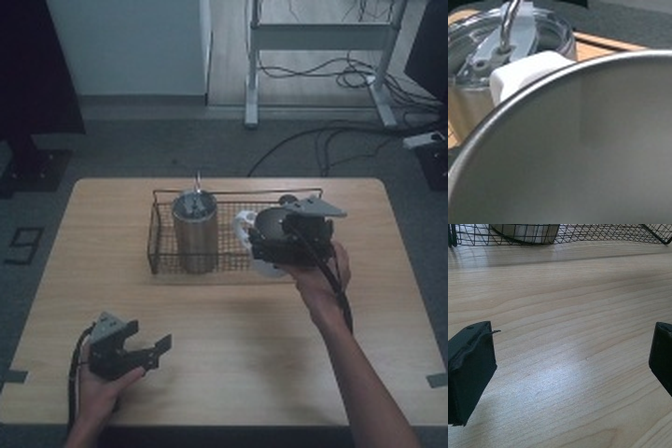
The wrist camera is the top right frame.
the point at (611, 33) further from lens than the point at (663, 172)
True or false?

True

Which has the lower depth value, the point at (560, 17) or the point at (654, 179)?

point at (654, 179)

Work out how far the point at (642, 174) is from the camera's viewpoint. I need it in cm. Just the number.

9.3

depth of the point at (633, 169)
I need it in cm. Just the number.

9.3

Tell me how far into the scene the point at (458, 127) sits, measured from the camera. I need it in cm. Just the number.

24.6

